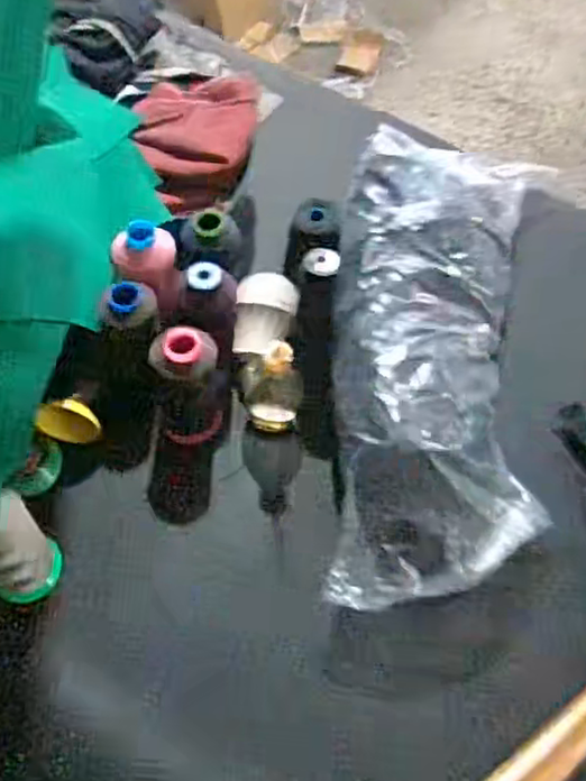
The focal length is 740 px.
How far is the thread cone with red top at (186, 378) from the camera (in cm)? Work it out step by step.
Endpoints: (177, 326), (201, 445)
Physical span ≈ 10.5 cm
Span in pixels = √((201 − 177)² + (445 − 326)²) = 121 px
Depth = focal length × physical span / span in pixels = 740 × 10.5 / 121 = 64.2 cm
